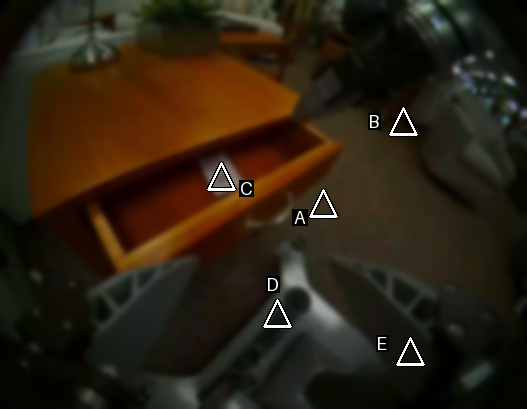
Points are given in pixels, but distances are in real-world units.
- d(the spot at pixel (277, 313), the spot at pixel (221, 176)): 20 inches
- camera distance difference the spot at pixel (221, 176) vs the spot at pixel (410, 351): 13 inches
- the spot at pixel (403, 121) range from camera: 98 inches
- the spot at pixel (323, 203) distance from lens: 46 inches
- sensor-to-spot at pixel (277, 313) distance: 25 inches
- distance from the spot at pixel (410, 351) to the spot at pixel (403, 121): 130 inches
